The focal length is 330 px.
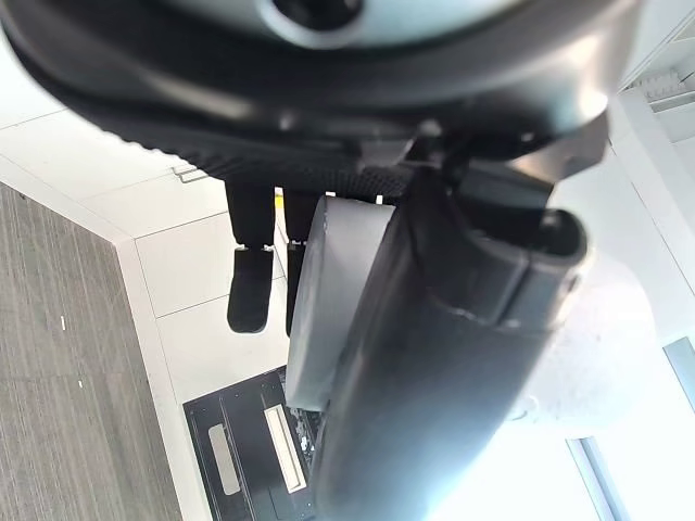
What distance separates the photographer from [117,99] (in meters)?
0.044

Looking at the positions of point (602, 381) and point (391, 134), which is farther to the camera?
point (602, 381)

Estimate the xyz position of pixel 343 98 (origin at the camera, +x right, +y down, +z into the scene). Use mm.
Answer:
(-2, -24, 45)

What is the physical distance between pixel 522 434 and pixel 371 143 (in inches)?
3.73

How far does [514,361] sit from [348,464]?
3.9 cm

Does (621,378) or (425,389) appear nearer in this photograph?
(425,389)

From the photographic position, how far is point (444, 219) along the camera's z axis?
0.161 ft

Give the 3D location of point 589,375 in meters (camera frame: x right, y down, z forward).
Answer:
(0.064, 0.029, 0.093)

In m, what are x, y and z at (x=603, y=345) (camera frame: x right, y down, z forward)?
(0.068, 0.020, 0.093)

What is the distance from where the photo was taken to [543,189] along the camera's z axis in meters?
0.056

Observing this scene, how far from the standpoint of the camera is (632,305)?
0.320 ft

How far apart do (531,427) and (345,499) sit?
59 mm

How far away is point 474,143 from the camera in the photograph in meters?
0.053

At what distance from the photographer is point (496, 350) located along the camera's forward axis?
0.052 meters

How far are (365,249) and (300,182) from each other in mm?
27

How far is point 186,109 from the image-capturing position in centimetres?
4.5

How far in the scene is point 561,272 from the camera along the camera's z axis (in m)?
0.048

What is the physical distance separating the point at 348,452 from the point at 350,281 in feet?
0.128

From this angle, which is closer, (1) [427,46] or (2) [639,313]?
(1) [427,46]

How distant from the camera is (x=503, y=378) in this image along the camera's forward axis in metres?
0.055
